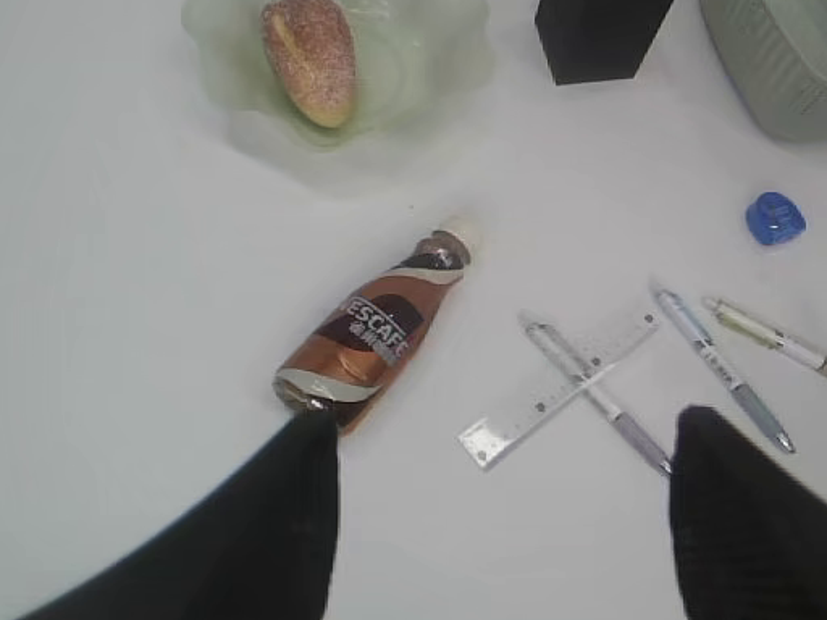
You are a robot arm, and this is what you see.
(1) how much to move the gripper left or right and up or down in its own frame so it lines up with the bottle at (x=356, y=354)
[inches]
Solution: Left: 3.3 in and down: 5.8 in.
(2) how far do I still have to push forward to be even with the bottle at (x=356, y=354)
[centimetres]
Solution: Roughly 31.0 cm.
